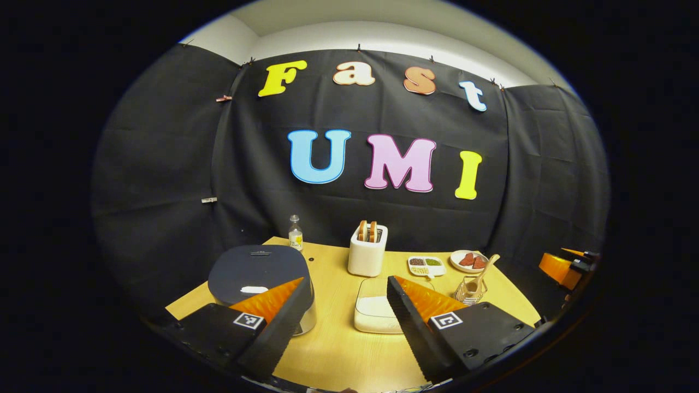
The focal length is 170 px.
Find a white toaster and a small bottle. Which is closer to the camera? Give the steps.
White toaster: at (367, 252), depth ≈ 56.4 cm
Small bottle: at (295, 233), depth ≈ 72.6 cm
Depths: 56.4 < 72.6
Closer: white toaster
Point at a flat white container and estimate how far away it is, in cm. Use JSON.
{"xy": [377, 308], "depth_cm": 38.6}
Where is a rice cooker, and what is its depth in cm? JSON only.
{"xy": [261, 281], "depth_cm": 27.6}
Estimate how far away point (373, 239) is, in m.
0.58
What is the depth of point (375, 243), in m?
0.57
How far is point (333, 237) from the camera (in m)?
0.89
